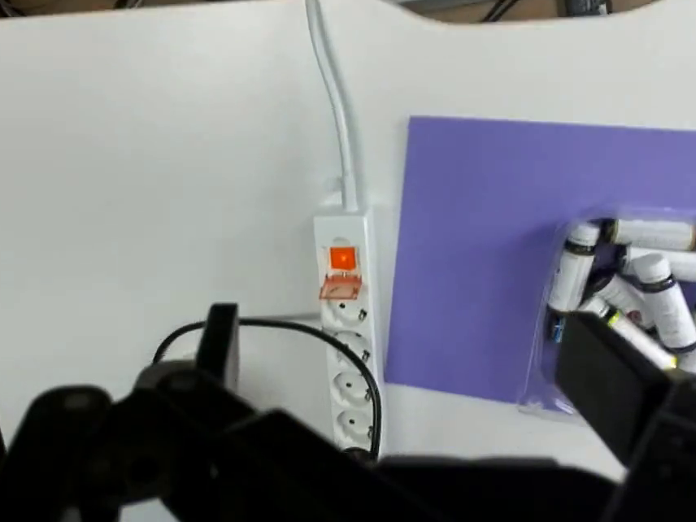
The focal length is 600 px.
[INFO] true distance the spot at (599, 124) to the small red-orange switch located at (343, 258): 0.223 meters.
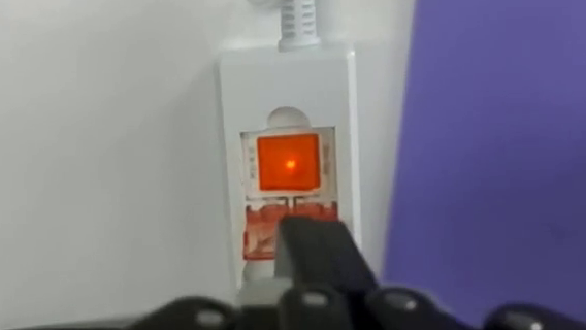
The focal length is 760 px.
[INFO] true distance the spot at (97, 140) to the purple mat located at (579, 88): 0.187 meters.
